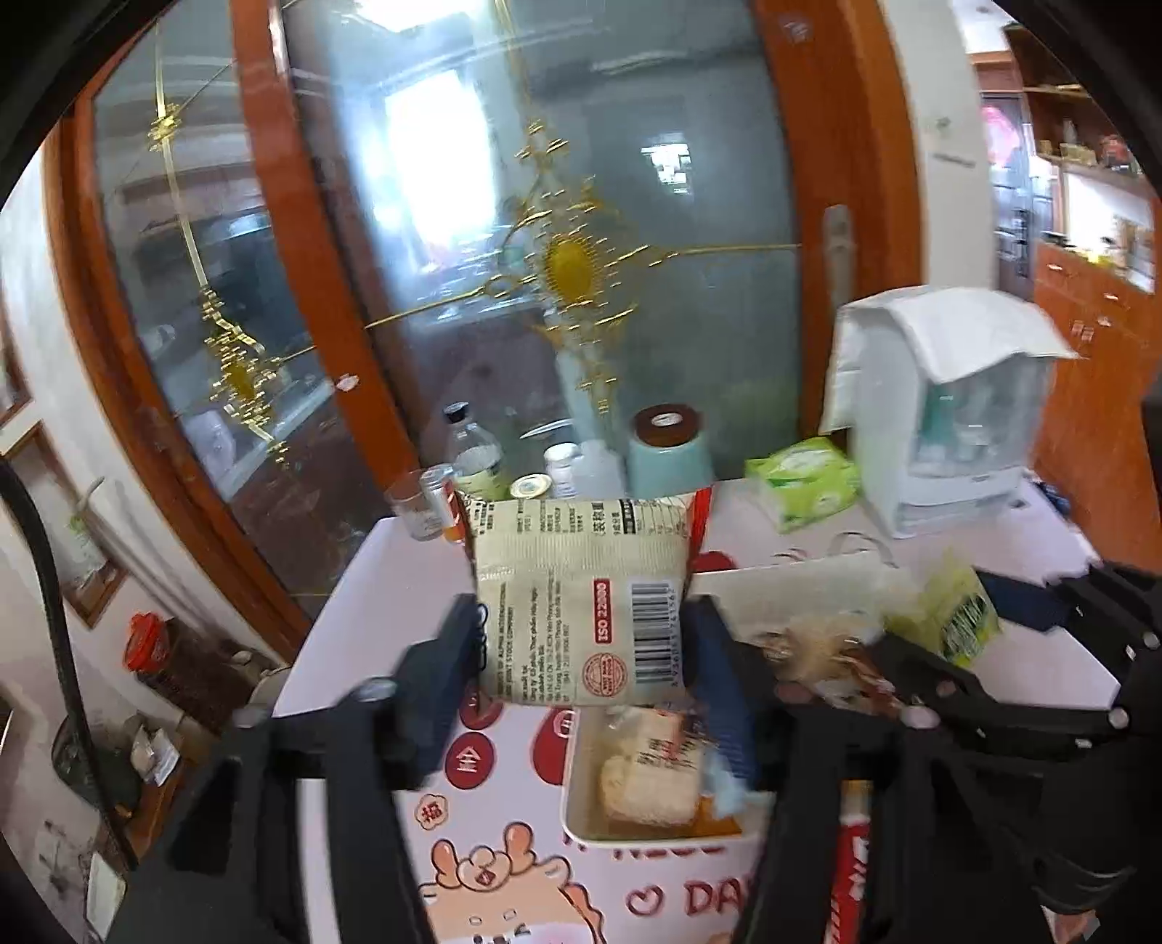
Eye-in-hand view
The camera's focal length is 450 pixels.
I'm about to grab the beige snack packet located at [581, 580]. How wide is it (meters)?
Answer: 0.050 m
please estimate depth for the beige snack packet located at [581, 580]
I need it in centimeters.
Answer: 11.1 cm
